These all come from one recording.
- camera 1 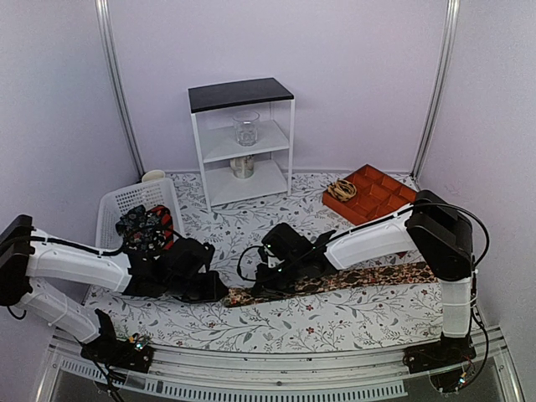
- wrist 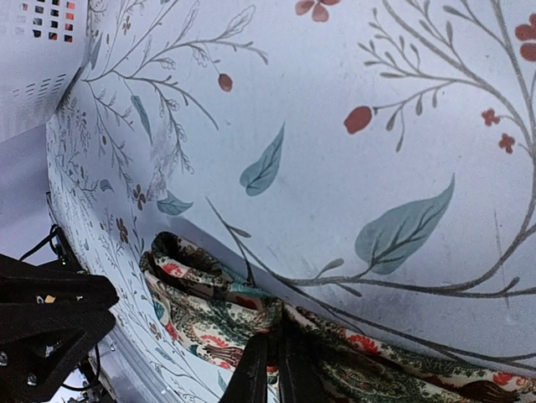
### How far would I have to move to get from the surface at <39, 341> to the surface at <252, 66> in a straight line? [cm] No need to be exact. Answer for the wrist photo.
16 centimeters.

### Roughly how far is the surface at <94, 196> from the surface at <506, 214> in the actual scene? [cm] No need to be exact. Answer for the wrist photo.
26 centimeters.

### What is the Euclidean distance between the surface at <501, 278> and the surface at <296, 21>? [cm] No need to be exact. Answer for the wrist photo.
9 centimeters.

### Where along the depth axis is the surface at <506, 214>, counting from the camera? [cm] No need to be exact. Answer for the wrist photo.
5 centimeters.

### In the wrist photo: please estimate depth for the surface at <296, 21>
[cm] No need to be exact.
7 centimeters.

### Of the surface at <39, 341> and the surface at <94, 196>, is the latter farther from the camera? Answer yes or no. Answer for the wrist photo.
Yes.

